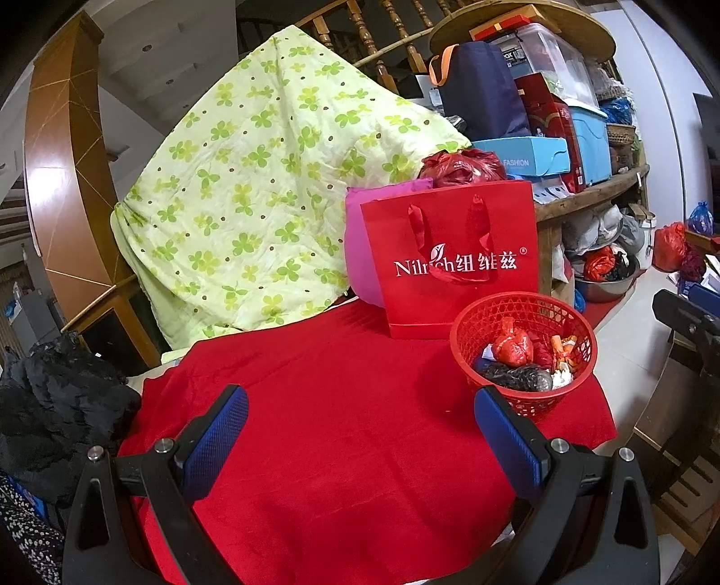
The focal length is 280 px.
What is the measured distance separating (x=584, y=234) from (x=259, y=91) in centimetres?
159.6

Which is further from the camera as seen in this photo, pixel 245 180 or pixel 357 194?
pixel 245 180

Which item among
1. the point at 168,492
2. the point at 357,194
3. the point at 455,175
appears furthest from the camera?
the point at 357,194

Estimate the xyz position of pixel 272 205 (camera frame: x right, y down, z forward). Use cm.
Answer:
(-37.0, -43.8, 108.2)

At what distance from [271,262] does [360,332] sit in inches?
22.69

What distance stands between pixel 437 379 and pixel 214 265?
3.217ft

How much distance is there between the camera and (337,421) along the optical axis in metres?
0.501

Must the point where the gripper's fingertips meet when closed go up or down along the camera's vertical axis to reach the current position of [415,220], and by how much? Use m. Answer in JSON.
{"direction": "up", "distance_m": 0.200}

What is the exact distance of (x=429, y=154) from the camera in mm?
660

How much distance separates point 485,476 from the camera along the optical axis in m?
0.311

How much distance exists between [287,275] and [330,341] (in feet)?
1.506

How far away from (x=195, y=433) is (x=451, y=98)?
988 mm

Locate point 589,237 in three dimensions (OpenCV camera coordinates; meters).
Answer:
(1.026, -0.314, 0.874)

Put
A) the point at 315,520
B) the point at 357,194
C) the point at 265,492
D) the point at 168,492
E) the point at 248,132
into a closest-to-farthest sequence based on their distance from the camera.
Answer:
the point at 168,492
the point at 315,520
the point at 265,492
the point at 357,194
the point at 248,132

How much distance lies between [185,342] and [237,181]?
757mm

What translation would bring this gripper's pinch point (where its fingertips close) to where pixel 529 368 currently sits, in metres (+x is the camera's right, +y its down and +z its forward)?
(0.233, 0.048, 0.188)

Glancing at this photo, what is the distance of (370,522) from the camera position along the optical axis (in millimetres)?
301

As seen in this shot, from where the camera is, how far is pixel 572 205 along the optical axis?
602 mm

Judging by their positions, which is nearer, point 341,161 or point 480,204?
point 480,204

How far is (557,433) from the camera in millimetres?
318

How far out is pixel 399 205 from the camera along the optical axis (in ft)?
1.683

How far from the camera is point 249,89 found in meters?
0.892

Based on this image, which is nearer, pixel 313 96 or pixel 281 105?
pixel 313 96

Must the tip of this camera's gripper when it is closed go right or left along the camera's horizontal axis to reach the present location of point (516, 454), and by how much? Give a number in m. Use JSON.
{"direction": "right", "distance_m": 0.054}

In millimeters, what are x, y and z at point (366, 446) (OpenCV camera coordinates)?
(13, 237, 429)

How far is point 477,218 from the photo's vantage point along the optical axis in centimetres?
45.3

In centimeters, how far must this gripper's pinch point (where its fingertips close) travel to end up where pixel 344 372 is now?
51.5
